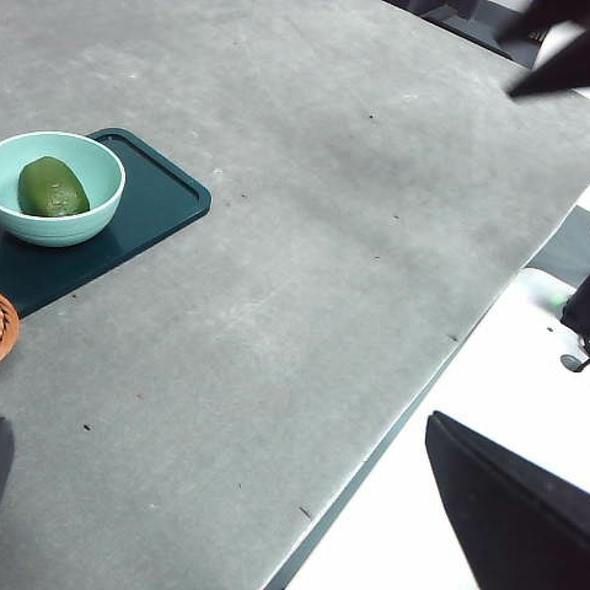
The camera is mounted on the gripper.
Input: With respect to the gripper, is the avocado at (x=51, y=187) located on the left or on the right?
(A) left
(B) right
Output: A
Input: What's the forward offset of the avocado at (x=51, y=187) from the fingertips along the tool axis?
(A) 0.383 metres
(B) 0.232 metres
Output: A
